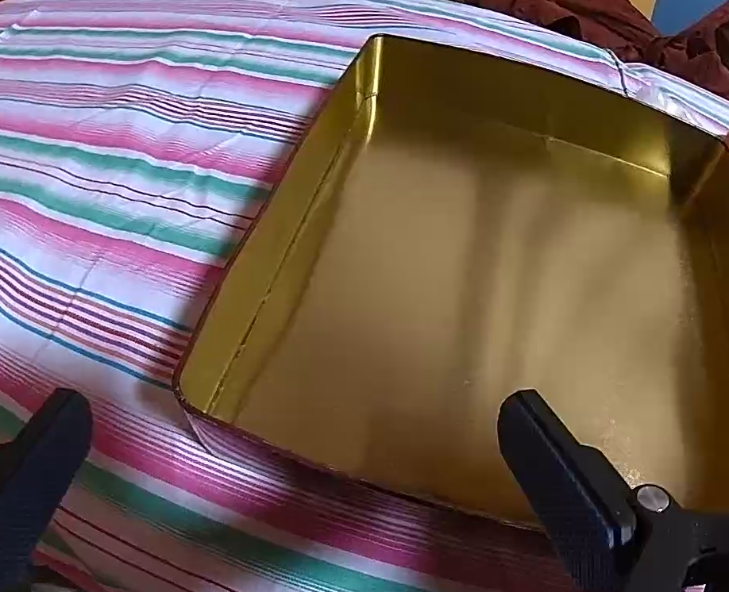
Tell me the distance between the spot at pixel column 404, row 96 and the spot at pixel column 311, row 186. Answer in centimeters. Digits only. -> 12.6
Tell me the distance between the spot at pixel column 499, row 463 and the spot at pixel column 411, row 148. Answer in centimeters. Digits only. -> 20.0
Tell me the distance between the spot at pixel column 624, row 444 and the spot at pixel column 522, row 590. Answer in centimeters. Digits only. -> 8.4
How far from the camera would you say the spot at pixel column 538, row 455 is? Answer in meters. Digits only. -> 0.095
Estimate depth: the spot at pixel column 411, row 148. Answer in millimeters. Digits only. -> 305
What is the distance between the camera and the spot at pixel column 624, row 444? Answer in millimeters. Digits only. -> 205
